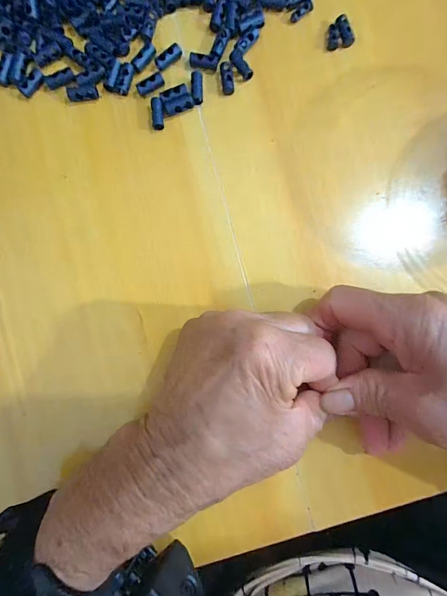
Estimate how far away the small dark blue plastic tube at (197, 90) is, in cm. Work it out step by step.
Edges: (196, 70), (197, 105)
Physical size ≈ 2.3 cm
Size in pixels = √((197 − 196)² + (105 − 70)²) = 35 px
Focal length ≈ 320 px
Distance from the camera = focal length × physical size ÷ size in pixels = 320 × 2.3 ÷ 35 = 21.0 cm
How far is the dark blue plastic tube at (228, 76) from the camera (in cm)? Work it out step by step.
Edges: (226, 61), (228, 95)
Physical size ≈ 2.3 cm
Size in pixels = √((228 − 226)² + (95 − 61)²) = 34 px
Distance from the camera = focal length × physical size ÷ size in pixels = 320 × 2.3 ÷ 34 = 21.6 cm
